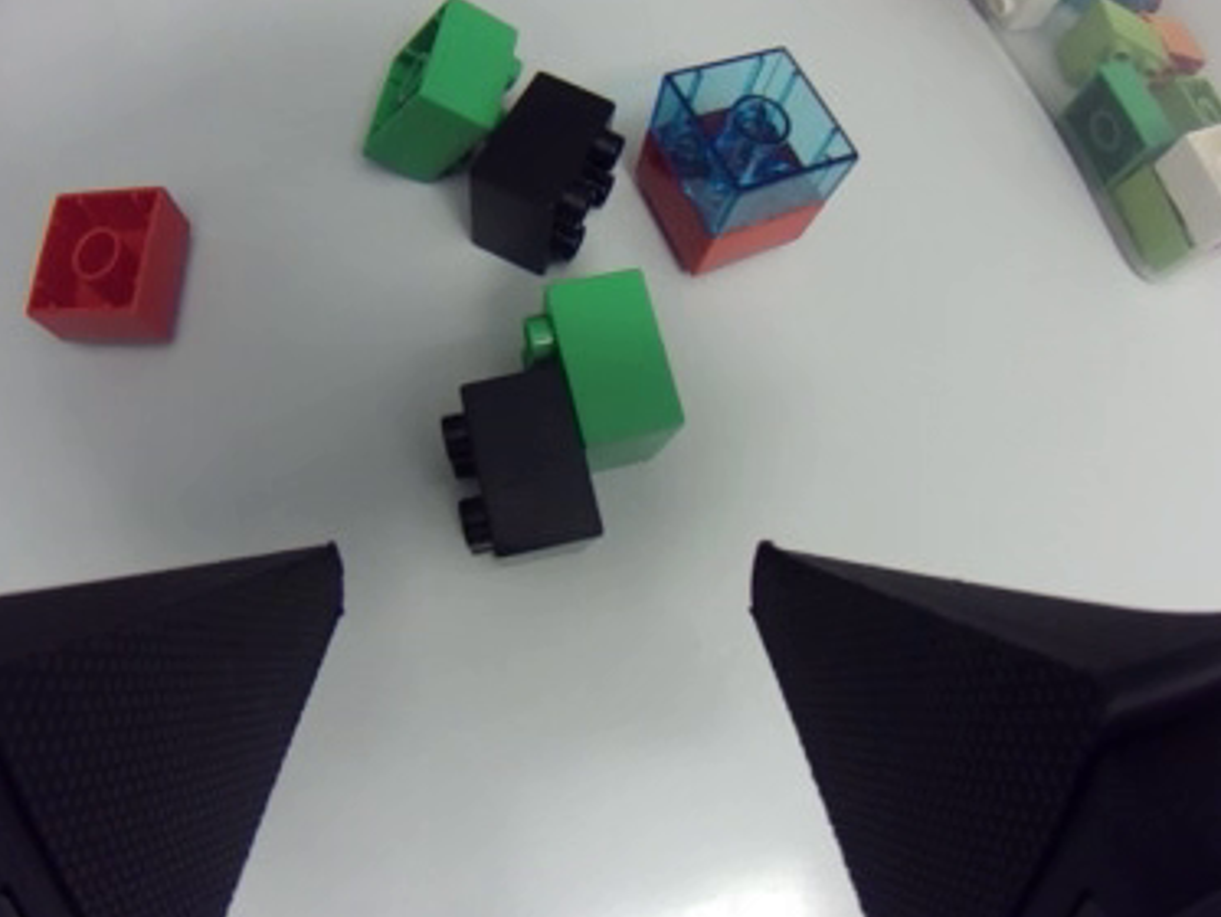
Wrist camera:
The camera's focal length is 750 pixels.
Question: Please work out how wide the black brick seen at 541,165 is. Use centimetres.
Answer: about 2.7 cm

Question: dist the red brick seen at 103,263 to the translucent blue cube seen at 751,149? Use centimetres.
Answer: about 14.9 cm

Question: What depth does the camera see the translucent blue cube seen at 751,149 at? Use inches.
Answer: about 5.7 in

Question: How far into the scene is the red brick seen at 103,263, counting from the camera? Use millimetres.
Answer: about 152 mm

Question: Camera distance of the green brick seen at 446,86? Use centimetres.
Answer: about 15.0 cm

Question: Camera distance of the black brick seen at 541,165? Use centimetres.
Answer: about 14.7 cm

